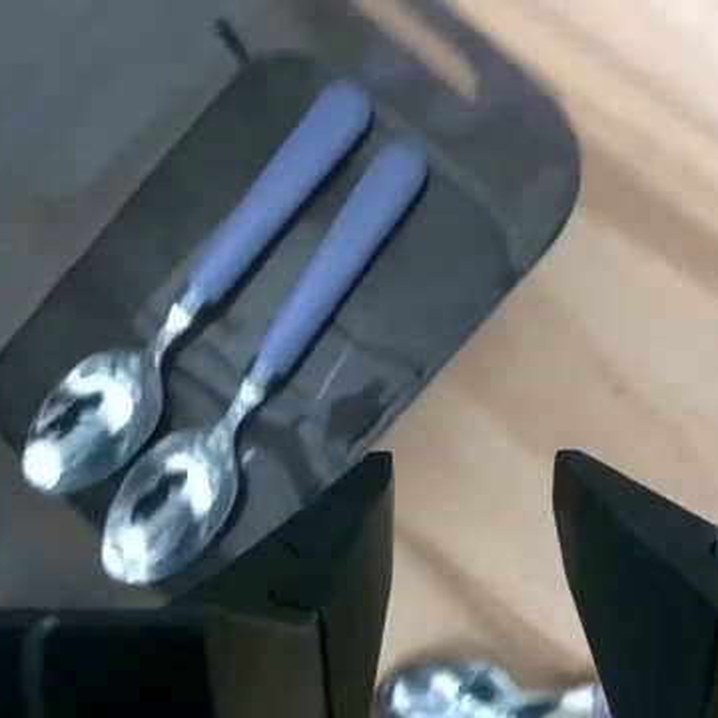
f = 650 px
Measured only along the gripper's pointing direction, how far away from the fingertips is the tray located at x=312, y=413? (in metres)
0.104 m
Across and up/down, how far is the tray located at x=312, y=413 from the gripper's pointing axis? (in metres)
left: 0.048 m; down: 0.038 m
